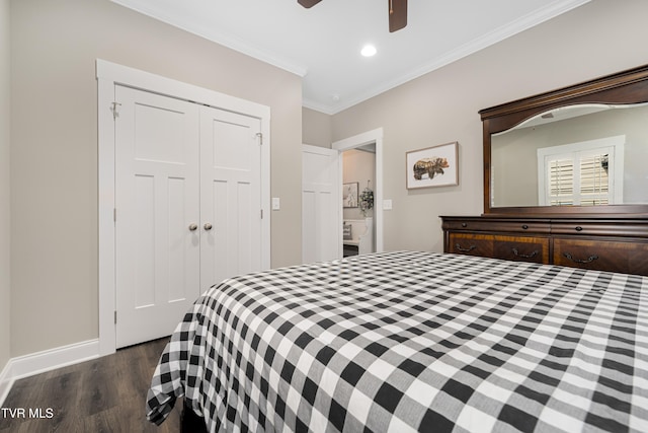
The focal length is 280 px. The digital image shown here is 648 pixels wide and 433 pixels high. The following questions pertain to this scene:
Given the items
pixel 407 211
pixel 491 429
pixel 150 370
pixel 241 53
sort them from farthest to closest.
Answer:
pixel 407 211
pixel 241 53
pixel 150 370
pixel 491 429

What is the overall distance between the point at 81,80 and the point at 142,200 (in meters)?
0.88

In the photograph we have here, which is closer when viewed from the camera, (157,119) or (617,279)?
(617,279)

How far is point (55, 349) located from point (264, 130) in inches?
90.7

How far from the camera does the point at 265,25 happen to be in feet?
7.75

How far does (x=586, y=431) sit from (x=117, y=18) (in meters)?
3.04

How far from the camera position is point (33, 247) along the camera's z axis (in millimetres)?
1736

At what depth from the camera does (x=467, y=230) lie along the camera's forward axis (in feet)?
7.79

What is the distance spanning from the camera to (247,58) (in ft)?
8.80

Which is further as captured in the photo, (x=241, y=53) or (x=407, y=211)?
(x=407, y=211)

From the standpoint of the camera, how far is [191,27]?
7.62 feet

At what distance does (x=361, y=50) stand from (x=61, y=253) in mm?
2938

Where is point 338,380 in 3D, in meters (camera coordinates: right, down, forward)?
(0.03, 0.33, 0.55)

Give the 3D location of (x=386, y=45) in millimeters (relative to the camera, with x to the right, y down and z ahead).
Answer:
(591, -1623, 2617)

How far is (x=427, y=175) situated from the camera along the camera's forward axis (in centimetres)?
293

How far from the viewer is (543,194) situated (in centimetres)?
212

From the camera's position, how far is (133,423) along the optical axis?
1310 mm

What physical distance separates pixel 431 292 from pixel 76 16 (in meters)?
2.79

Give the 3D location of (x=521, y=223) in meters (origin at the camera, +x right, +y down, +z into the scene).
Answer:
(1.48, 0.05, 2.06)

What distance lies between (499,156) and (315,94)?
7.72 ft

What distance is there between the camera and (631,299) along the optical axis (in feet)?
3.02

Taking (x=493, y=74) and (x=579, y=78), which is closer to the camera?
(x=579, y=78)

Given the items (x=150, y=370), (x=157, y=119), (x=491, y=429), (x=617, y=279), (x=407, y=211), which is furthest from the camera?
(x=407, y=211)
